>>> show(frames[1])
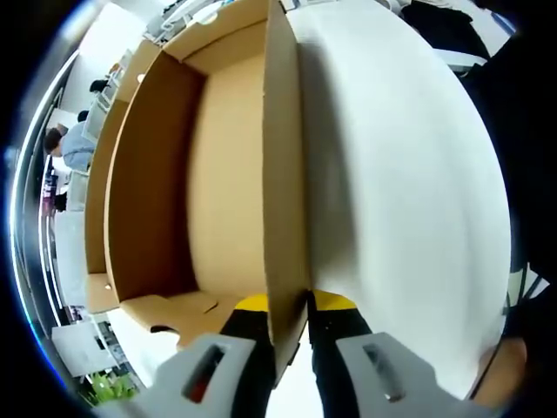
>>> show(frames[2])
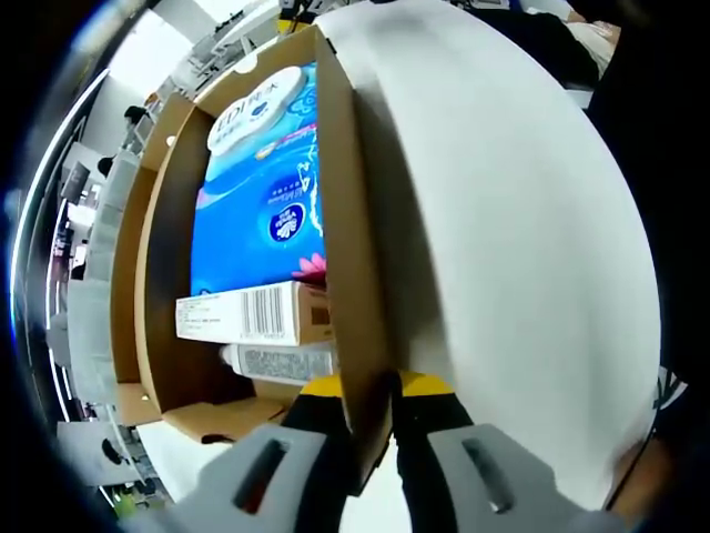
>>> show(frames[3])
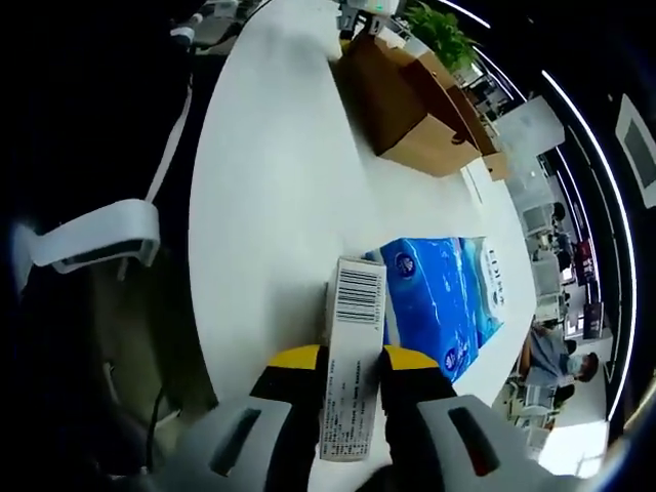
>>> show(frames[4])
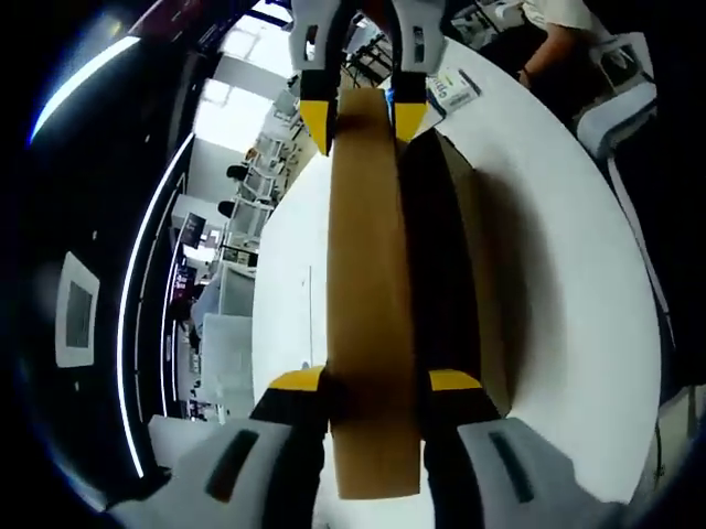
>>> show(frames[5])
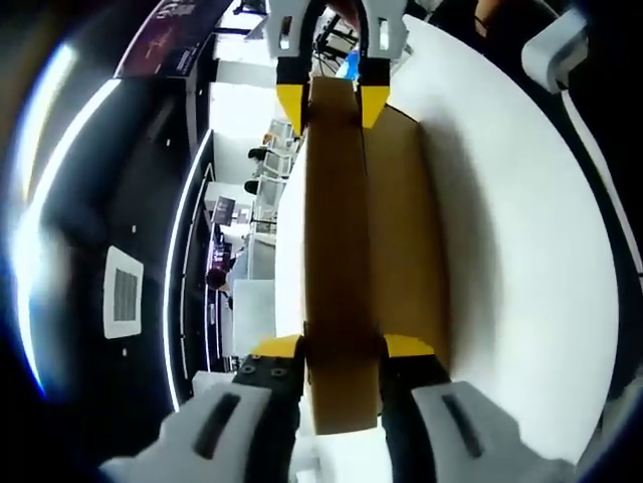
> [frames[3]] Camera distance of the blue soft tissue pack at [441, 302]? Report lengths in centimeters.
It's 15.7 centimeters away.
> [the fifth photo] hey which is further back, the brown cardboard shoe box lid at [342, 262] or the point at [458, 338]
I'd go with the point at [458, 338].
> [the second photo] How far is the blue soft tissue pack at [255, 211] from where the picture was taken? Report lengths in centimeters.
It's roughly 12.0 centimeters from the lens.
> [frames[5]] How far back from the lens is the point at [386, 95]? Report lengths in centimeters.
Approximately 13.0 centimeters.
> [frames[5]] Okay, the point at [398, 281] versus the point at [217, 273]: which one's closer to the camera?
The point at [398, 281], I think.
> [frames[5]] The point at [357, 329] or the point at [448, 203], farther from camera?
the point at [448, 203]
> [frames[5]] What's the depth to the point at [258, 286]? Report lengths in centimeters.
Maybe 116.9 centimeters.
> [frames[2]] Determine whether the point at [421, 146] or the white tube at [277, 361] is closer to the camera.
The white tube at [277, 361], by the look of it.
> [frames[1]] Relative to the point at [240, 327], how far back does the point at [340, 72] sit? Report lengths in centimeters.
Around 7.7 centimeters, I think.
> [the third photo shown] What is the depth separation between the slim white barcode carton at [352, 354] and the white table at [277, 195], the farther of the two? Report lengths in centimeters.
The white table at [277, 195] is farther by 7.2 centimeters.
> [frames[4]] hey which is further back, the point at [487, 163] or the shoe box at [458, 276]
Probably the point at [487, 163].
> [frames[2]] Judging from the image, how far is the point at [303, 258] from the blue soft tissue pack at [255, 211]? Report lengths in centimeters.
Roughly 4.5 centimeters.
